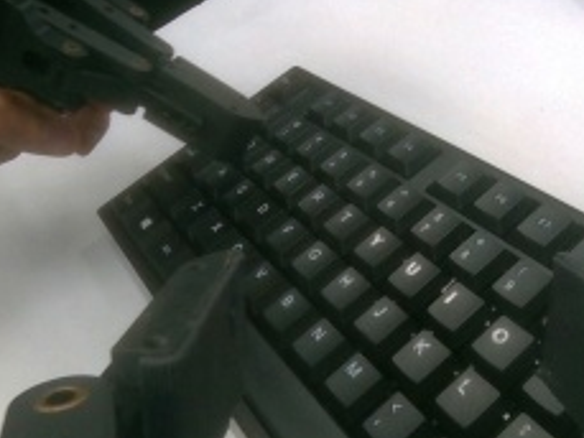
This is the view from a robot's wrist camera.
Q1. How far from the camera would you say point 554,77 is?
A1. The depth is 0.255 meters.

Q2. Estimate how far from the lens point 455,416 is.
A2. Depth: 0.143 meters.

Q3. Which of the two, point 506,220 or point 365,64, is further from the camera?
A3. Farther: point 365,64

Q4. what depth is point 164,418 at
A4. That's 0.068 meters.

